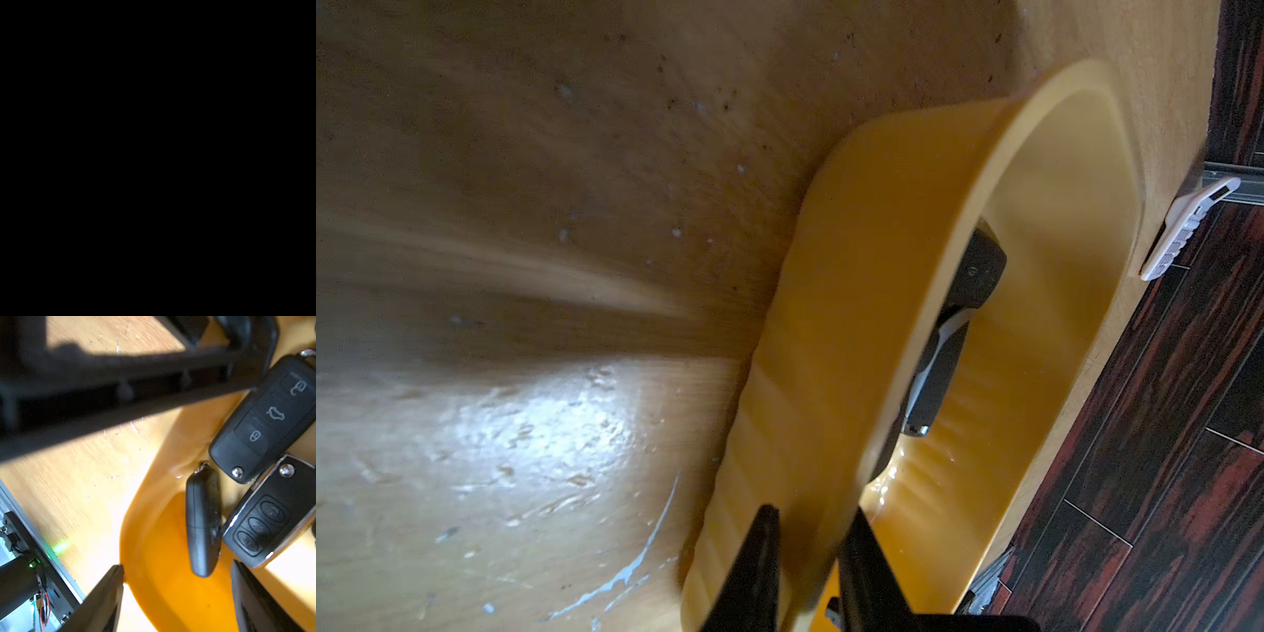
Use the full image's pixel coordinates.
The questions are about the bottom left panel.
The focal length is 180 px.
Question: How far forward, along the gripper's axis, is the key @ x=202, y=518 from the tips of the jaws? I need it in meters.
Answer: 0.020 meters

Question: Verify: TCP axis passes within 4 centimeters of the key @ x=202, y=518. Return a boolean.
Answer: True

